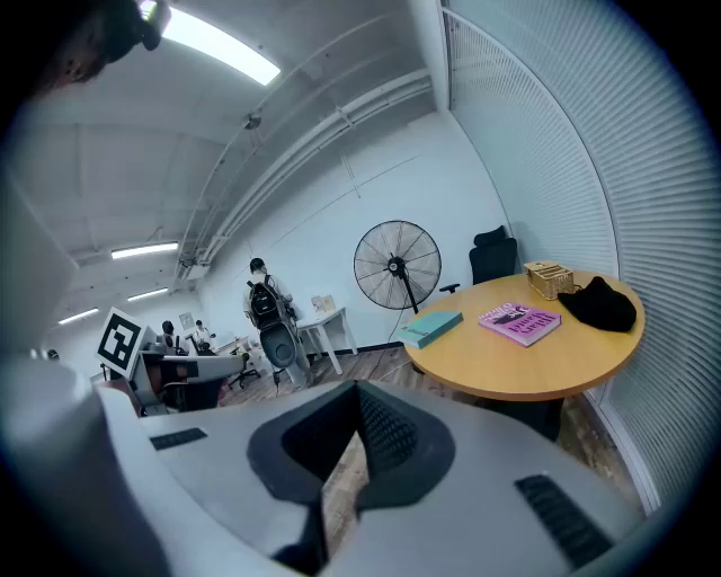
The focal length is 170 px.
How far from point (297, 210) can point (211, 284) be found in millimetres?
3692

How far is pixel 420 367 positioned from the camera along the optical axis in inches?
18.96

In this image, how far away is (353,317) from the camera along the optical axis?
7.562 ft

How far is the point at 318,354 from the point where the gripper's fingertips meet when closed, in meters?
2.86

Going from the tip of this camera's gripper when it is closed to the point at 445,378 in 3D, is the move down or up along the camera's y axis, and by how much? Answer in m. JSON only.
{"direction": "down", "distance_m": 0.150}

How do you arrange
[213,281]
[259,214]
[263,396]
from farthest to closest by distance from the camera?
[213,281] → [259,214] → [263,396]

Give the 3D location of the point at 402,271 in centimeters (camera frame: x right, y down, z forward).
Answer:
(35.8, -20.3, 143.1)

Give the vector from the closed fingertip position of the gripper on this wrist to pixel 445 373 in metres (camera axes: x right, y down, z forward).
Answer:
(0.221, 0.146, 0.278)

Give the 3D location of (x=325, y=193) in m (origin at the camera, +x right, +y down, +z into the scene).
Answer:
(-0.476, -1.348, 2.047)

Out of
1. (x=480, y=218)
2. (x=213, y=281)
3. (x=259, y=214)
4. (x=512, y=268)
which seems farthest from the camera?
(x=213, y=281)

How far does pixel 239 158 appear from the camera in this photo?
174.5 centimetres

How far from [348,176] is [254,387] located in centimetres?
338.5

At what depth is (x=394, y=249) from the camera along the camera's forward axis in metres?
1.40

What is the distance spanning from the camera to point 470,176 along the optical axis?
1.33m

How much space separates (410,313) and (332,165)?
7.069 ft

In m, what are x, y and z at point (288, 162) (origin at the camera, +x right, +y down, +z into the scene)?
(-0.870, -1.598, 1.676)

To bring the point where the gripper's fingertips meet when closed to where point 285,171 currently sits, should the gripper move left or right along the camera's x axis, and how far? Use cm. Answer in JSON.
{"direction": "left", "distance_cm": 93.5}

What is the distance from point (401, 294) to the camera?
1.49 m

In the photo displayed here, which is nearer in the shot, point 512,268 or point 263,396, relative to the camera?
point 512,268

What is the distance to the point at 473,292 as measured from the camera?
86.5cm

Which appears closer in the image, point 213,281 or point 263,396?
point 263,396

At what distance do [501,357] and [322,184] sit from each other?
2508 mm

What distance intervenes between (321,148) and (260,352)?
11.349ft

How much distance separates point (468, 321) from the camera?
0.59m

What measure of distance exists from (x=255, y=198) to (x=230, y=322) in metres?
3.27

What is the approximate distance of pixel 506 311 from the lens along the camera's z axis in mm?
477

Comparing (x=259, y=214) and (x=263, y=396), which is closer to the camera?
(x=263, y=396)
